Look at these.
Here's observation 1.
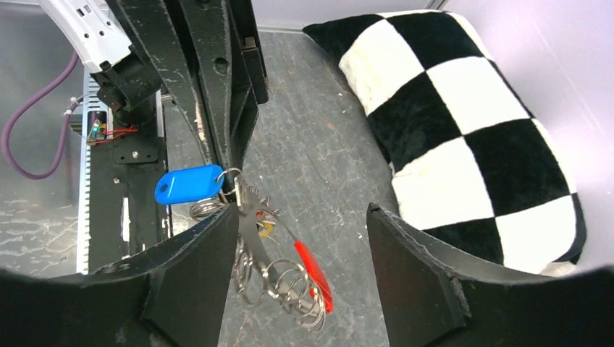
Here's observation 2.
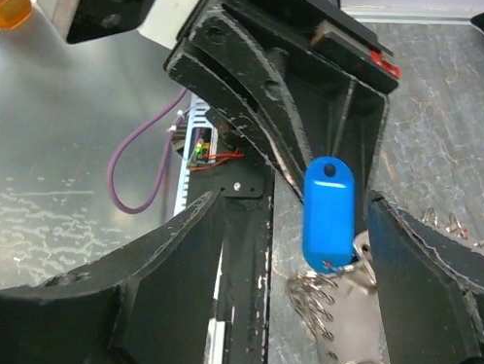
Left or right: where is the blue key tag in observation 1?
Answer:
left
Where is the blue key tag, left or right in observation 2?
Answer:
right
